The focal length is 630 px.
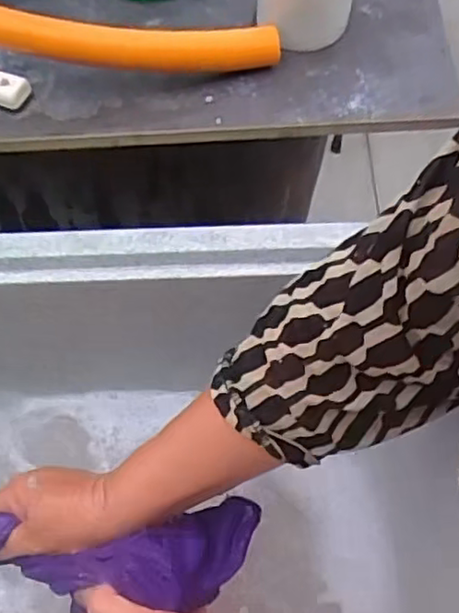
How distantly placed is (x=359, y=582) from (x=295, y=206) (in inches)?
15.58

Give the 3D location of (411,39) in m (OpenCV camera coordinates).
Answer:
(0.127, -0.182, 0.512)

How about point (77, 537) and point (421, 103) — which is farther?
point (421, 103)

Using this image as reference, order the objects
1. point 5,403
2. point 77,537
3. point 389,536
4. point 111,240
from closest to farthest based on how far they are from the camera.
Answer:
1. point 77,537
2. point 111,240
3. point 389,536
4. point 5,403

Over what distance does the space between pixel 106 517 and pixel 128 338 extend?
0.580 ft

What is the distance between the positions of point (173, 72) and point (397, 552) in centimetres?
39.8

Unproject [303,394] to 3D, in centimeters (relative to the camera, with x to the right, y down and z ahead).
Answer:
(3.8, 4.8, 33.3)

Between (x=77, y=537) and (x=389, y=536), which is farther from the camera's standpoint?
(x=389, y=536)

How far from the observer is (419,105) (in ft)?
1.55

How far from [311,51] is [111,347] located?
261mm

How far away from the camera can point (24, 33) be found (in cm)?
44.7

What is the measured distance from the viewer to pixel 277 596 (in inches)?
18.96

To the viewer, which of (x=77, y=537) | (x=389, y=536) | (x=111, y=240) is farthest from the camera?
(x=389, y=536)

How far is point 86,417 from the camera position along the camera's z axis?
0.56m

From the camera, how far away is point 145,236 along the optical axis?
0.46 metres

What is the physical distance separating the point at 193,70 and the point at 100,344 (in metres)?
0.21

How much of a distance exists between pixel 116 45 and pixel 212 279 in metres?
0.16

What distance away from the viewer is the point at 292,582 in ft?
1.60

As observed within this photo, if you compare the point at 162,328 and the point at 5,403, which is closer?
the point at 162,328

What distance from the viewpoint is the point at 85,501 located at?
37.6 cm

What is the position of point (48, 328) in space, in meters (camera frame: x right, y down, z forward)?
(-0.143, 0.020, 0.494)

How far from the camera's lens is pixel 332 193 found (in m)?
0.68

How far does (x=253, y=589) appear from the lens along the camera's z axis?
482 mm
